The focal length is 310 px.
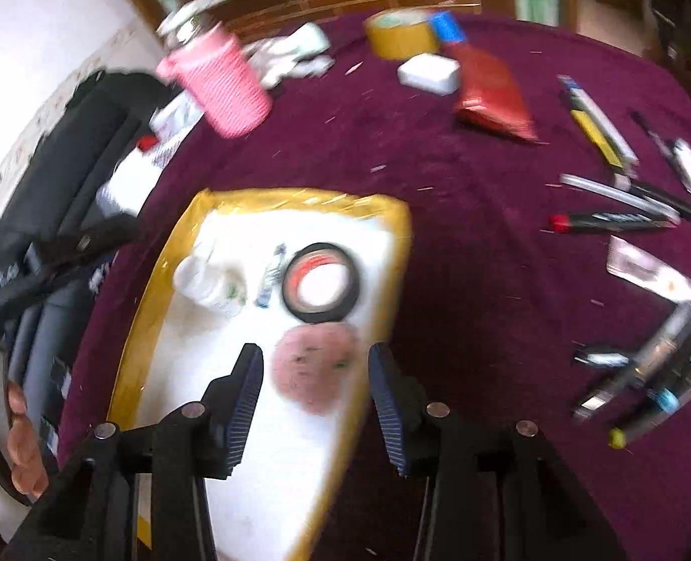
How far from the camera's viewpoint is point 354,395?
6.19 inches

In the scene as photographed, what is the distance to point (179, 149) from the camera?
0.384m

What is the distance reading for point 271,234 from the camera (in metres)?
0.244

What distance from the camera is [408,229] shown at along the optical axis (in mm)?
234

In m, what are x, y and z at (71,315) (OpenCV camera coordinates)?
(-0.907, 0.127, 0.726)

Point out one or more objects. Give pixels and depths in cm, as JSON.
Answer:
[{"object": "fuzzy pink ball", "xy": [317, 371], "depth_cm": 17.9}]

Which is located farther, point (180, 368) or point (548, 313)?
point (180, 368)

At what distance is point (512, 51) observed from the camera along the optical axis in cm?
30.1

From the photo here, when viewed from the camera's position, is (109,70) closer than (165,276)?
No

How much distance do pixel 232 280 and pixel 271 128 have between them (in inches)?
8.65

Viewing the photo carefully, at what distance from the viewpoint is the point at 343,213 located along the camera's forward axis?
0.710ft

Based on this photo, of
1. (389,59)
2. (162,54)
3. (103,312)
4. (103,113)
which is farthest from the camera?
(162,54)

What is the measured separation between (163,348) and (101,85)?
127.3 cm

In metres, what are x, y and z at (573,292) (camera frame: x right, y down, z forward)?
(0.167, 0.010, 0.180)

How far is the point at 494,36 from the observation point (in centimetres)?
32.5

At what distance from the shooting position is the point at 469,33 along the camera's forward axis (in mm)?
339

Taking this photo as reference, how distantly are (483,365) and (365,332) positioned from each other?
8.2 centimetres

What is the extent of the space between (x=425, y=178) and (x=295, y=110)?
0.204 meters
